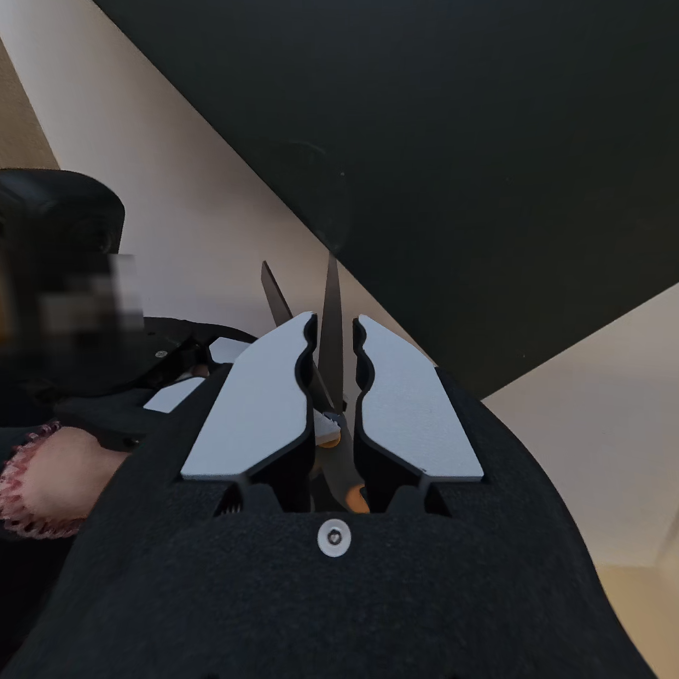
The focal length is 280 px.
greater camera distance (the point at (612, 584), the point at (416, 102)): the point at (612, 584)
the point at (135, 444) distance to camera: 125 mm
the point at (467, 31) camera range: 94 mm
depth of the point at (369, 274): 131 mm
farther of the point at (219, 90) and the point at (494, 343): the point at (494, 343)
the point at (369, 274)–the point at (467, 31) distance: 86 mm
